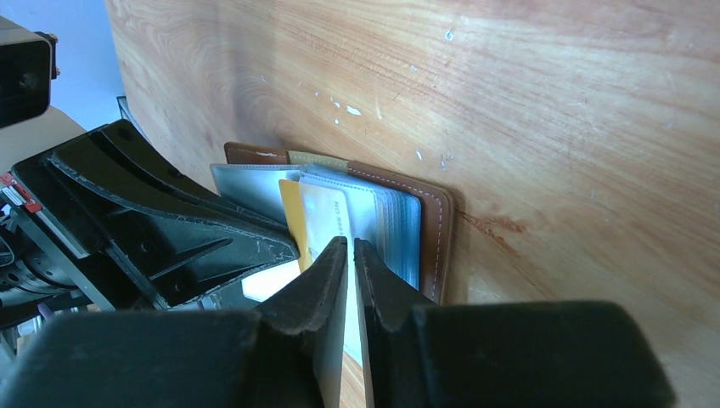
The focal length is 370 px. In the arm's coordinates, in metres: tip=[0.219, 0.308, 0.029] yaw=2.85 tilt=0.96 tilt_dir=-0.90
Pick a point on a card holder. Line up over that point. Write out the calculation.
Card holder: at (244, 153)
Spot straight below the gripper: (379, 230)
Gap right in the picture ≈ -0.100 m
Gap up in the picture ≈ 0.018 m
Picture right, in the arm's axes = (cos(yaw), sin(yaw)) = (cos(2.85), sin(2.85)) = (-0.958, 0.287)
Picture up, in the arm's axes = (-sin(yaw), cos(yaw)) = (-0.287, -0.958)
Move = gap right · picture right + gap up · picture up = -0.100 · (-0.958, 0.287) + 0.018 · (-0.287, -0.958) = (0.091, -0.046) m
Goal = tip + move = (0.219, 0.308) + (0.091, -0.046) = (0.310, 0.262) m
Distance to move = √(0.091² + (-0.046)²) = 0.102 m
Lined up before the move (within 0.02 m)? 0.102 ≥ 0.02, so no
